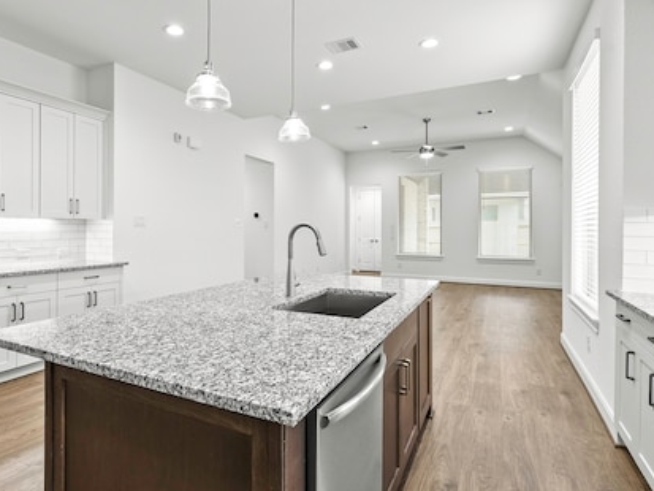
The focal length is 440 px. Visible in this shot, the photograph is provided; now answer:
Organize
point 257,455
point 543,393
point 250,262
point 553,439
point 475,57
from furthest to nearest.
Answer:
point 250,262, point 475,57, point 543,393, point 553,439, point 257,455

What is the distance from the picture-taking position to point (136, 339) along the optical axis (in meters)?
1.31

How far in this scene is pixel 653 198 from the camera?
262 cm

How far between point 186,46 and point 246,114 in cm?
225

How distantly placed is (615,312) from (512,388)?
1.13m

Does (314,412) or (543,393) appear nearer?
(314,412)

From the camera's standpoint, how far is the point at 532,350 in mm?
4715

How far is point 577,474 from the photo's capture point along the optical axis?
2395 mm

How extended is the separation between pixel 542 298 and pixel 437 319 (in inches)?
117

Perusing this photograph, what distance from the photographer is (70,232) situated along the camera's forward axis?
4177 mm

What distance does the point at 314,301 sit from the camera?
238 centimetres

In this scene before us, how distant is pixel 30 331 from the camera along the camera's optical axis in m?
1.37

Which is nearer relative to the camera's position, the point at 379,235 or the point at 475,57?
the point at 475,57

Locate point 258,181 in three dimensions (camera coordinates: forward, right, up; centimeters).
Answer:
(716, -116, 107)

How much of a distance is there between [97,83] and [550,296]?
7.93 metres

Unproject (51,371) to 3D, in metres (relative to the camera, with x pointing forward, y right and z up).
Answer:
(1.24, -0.83, -0.38)

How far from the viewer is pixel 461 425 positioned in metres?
2.92

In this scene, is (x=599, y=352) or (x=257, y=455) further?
(x=599, y=352)

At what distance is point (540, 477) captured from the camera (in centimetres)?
235

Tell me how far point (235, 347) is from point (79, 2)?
320cm

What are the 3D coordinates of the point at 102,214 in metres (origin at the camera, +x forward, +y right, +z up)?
(4.23, -2.32, 0.32)

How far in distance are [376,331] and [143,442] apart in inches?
30.8

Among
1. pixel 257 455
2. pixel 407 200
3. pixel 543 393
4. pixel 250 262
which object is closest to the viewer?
pixel 257 455
